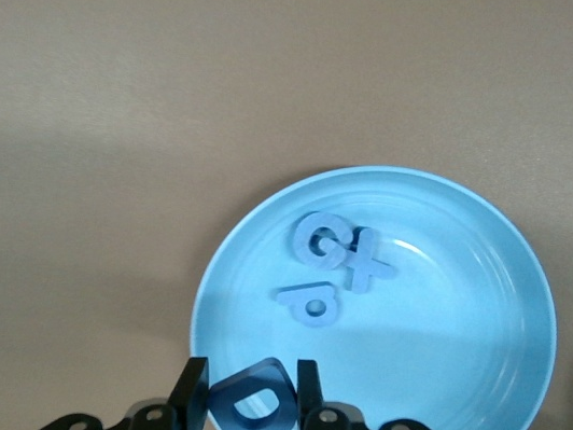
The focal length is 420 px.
The blue plate at x=469, y=330 sits 24.5 cm from the camera.
Looking through the camera, the point at x=139, y=320 is about 25.6 cm away.
The point at x=518, y=141 sits 24.9 cm from the camera.
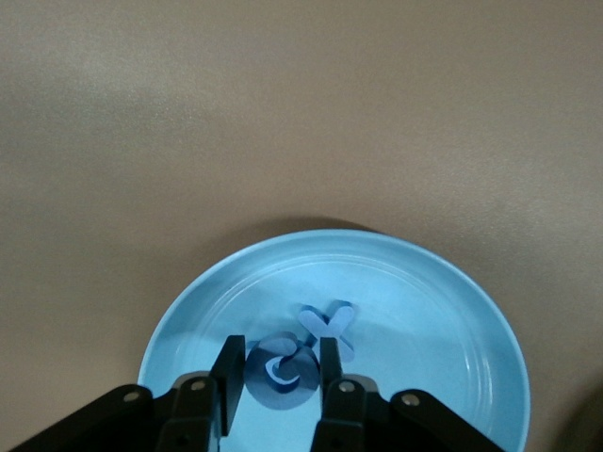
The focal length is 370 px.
The point at x=416, y=66 sits 15.1 cm from the camera.
Looking through the camera, the blue plate at x=452, y=312 is about 16.1 cm away.
The round blue letter at x=280, y=376 sits 14.5 cm from the camera.
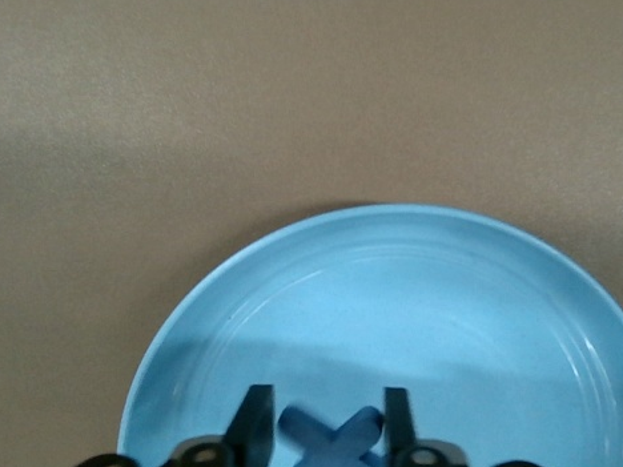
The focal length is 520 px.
The plate at x=490, y=309 sits 16.9 cm from the camera.
Looking through the camera, the point at x=546, y=370 is about 17.0 cm away.
The point at x=427, y=236 sits 16.3 cm from the camera.
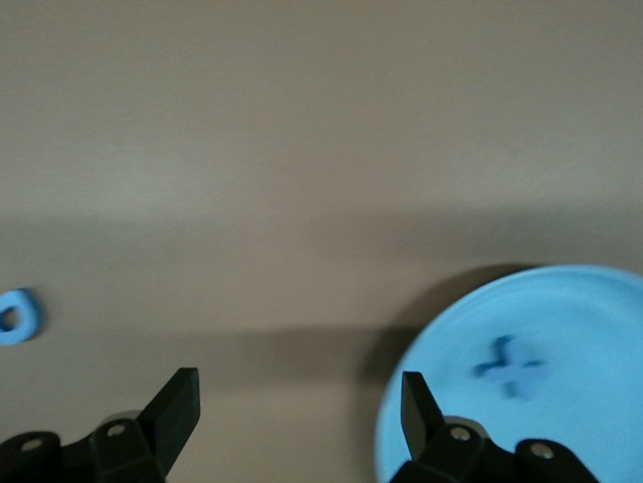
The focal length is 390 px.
The point at x=560, y=451 sits 10.0 cm from the camera.
Looking through the camera, the point at x=287, y=467 is about 21.6 cm away.
The point at x=241, y=423 sits 21.1 cm from the camera.
